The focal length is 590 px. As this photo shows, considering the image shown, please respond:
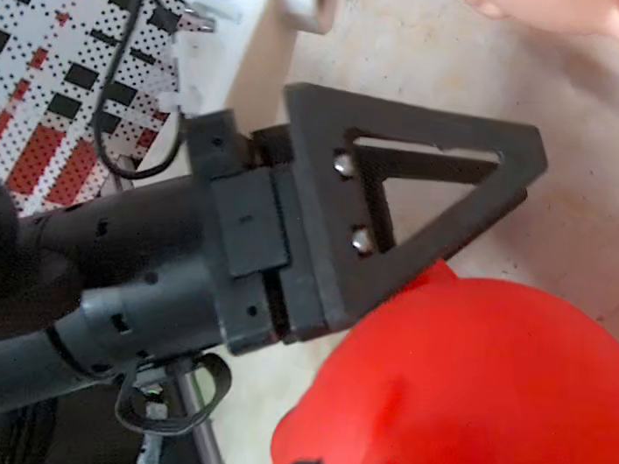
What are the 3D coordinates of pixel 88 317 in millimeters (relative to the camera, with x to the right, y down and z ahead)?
(-61, 23, 215)

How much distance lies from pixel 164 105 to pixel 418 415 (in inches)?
23.49

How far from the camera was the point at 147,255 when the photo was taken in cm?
21.0

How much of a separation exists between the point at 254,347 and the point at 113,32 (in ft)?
1.709

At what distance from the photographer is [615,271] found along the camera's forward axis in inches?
8.09

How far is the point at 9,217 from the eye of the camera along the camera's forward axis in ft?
0.668

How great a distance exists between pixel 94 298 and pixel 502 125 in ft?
0.442

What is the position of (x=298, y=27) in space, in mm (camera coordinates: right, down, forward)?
(-3, -72, 231)

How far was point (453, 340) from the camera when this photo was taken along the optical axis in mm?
132

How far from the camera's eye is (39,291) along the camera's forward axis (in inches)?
8.19

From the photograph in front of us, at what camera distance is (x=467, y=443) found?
0.393 feet

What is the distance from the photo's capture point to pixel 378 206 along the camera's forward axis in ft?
0.612

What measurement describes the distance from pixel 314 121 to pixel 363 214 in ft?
0.095

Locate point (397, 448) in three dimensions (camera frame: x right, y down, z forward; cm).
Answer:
(1.8, 4.0, 12.2)

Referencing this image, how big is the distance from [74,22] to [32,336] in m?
0.469

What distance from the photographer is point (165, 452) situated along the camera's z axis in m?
0.417

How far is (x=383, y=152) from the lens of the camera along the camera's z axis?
19.8cm

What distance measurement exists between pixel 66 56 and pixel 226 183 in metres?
0.506
